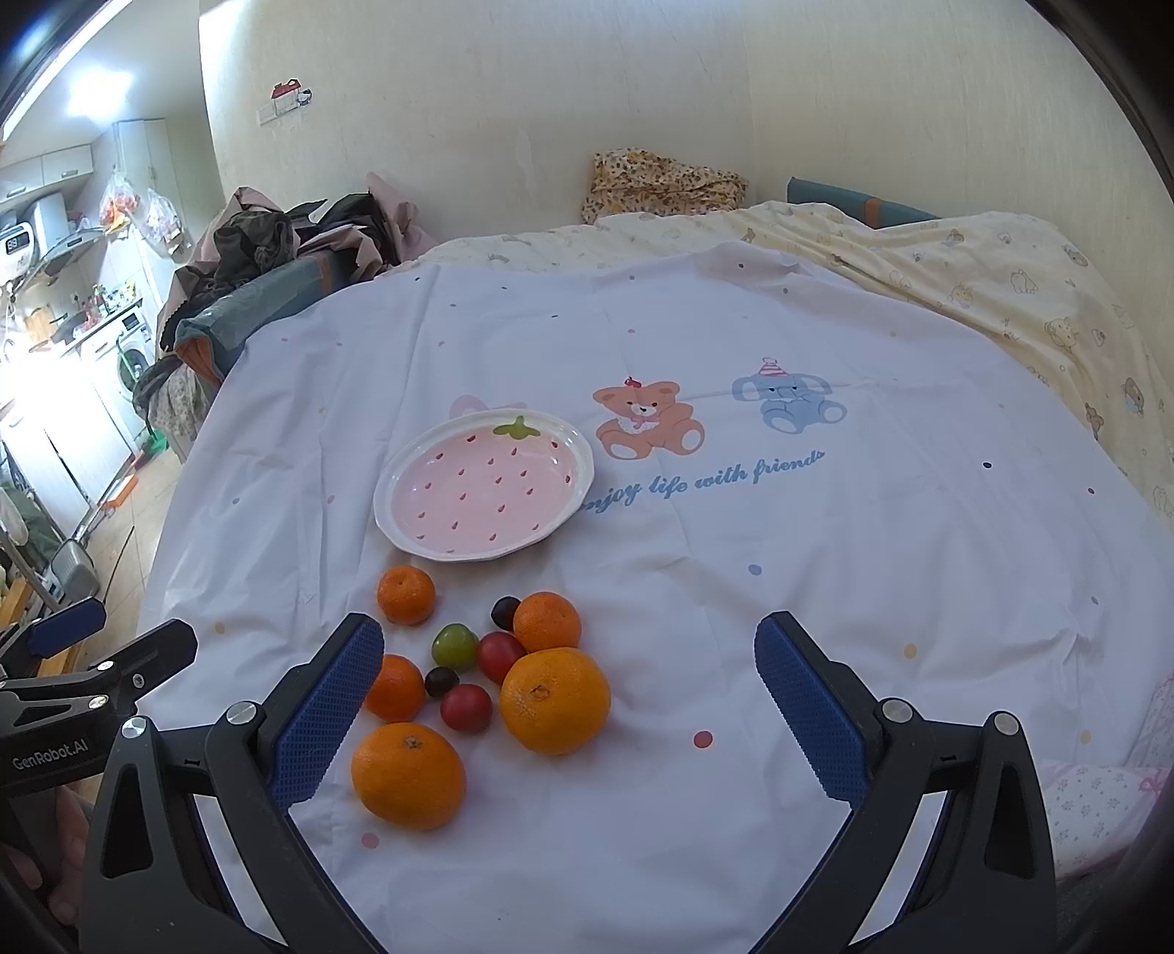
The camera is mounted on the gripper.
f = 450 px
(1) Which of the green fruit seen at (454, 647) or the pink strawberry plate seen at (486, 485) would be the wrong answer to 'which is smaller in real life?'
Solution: the pink strawberry plate
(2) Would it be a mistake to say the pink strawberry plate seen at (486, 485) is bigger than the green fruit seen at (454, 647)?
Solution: no
